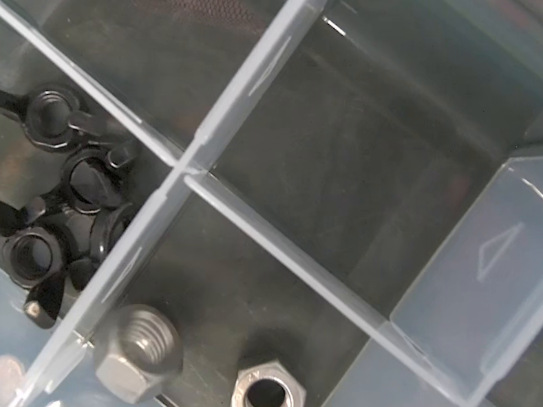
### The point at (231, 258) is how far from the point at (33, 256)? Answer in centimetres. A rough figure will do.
About 6 cm.

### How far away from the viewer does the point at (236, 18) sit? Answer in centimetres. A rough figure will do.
About 15 cm.

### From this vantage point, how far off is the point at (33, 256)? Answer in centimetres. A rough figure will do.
About 14 cm.

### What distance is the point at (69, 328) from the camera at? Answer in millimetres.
About 92 mm.

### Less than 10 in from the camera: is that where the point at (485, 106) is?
Yes.

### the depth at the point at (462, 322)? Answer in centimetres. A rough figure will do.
About 12 cm.

